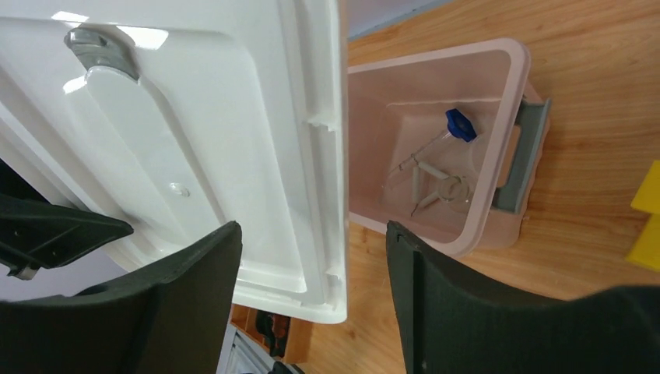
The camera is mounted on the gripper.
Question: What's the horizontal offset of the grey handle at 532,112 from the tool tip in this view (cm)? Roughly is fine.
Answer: Right 19 cm

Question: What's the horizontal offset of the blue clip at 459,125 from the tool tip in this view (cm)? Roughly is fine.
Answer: Right 18 cm

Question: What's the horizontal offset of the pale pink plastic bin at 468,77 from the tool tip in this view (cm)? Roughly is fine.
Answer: Right 17 cm

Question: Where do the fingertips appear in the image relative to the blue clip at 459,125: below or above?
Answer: Below

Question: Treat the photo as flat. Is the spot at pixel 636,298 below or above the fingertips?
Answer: Below

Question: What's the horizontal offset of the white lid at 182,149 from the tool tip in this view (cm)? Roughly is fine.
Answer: Left 7 cm

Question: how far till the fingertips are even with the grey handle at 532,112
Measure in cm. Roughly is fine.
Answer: Approx. 16 cm

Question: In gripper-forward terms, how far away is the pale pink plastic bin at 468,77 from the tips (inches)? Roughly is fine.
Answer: Approx. 10 in

